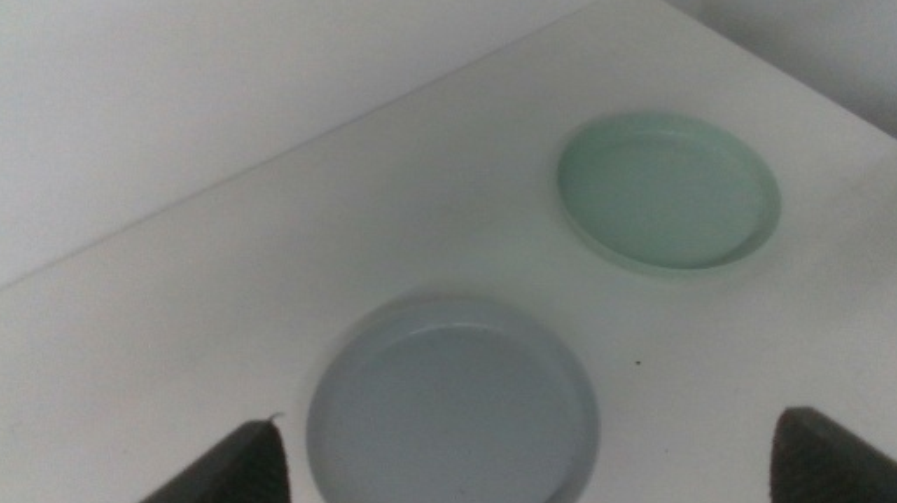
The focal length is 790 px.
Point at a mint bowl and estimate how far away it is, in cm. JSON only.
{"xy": [670, 192], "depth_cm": 69.5}
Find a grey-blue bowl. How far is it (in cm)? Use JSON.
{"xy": [453, 428], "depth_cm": 53.6}
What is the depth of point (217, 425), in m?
0.54
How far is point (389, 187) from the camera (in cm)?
70.2
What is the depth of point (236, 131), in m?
0.67
